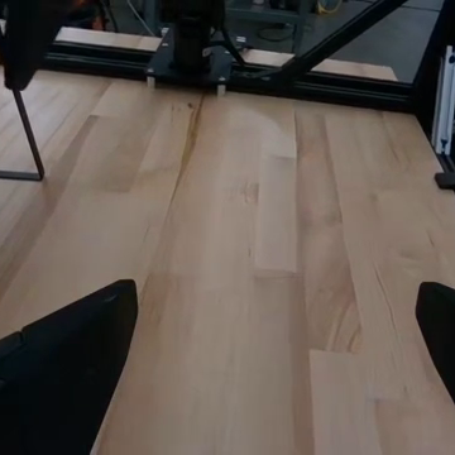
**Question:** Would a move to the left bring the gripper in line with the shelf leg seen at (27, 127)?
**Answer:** yes

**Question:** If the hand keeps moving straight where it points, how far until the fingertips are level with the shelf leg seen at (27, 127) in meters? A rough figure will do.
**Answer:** 0.31 metres

